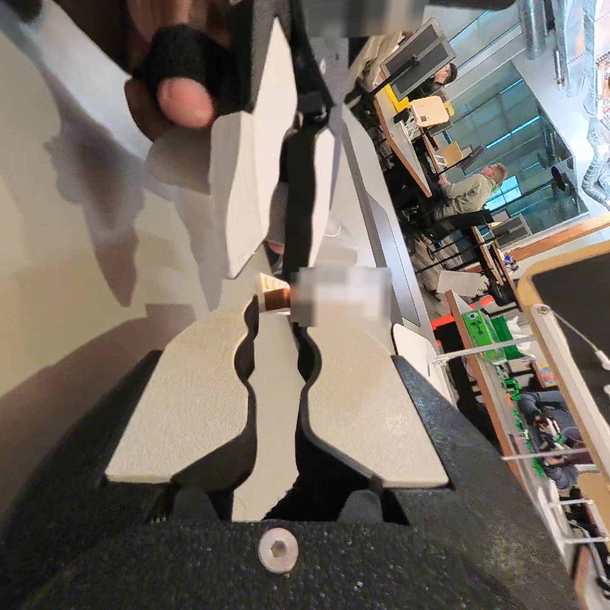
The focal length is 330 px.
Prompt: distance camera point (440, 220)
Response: 398.4 centimetres

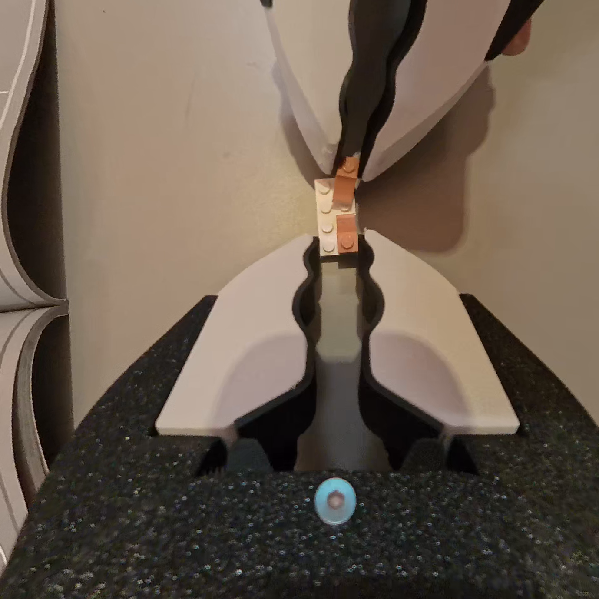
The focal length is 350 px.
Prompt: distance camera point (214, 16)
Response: 15.4 centimetres

